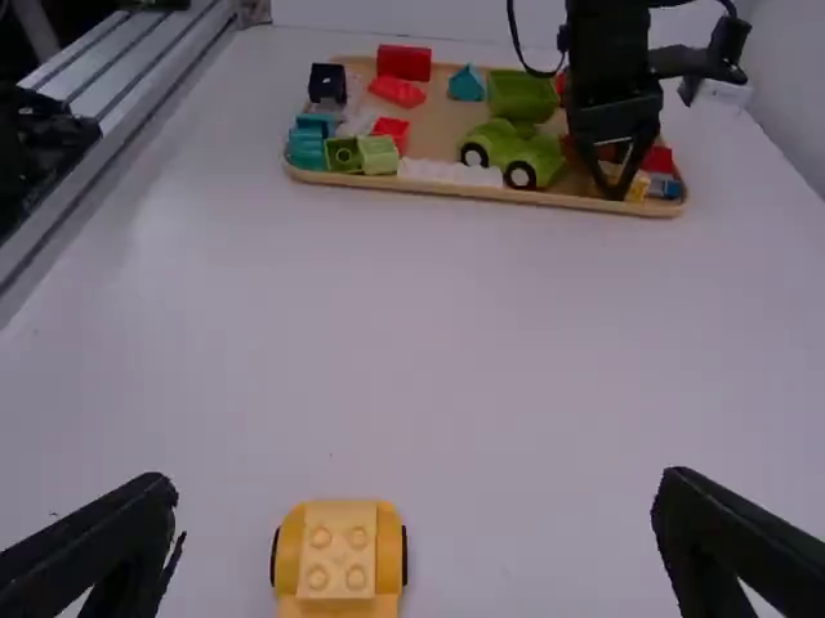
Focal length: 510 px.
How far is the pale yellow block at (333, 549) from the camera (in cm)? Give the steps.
Physical span ≈ 3.1 cm
Endpoints: (302, 549), (375, 551)
Span in pixels = √((375 - 302)² + (551 - 549)²) = 73 px
Depth = focal length · physical span / span in pixels = 510 · 3.1 / 73 = 21.7 cm
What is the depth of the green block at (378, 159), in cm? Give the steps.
Physical span ≈ 3.4 cm
Endpoints: (377, 137), (380, 174)
Span in pixels = √((380 - 377)² + (174 - 137)²) = 37 px
Depth = focal length · physical span / span in pixels = 510 · 3.4 / 37 = 46.9 cm
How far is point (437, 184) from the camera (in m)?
0.449
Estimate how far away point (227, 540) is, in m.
0.248
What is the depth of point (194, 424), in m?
0.290
